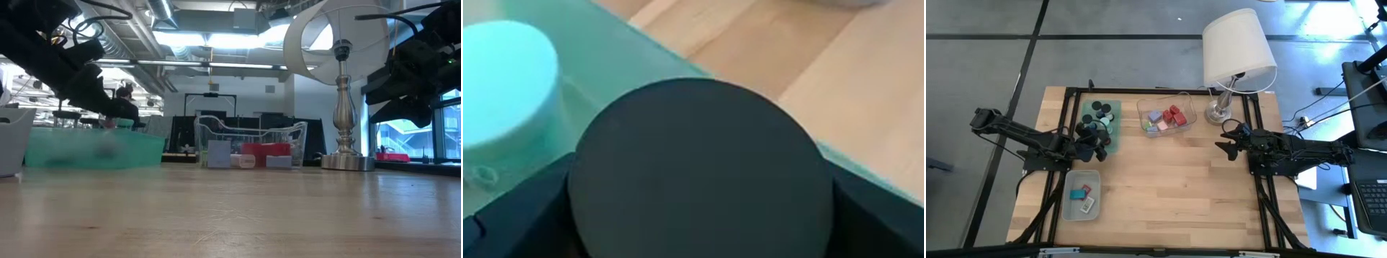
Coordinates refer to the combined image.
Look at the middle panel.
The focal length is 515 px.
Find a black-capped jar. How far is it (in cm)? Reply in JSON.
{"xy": [698, 200], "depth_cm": 8.7}
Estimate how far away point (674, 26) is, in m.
0.282
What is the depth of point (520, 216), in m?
0.075
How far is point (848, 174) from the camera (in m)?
0.094
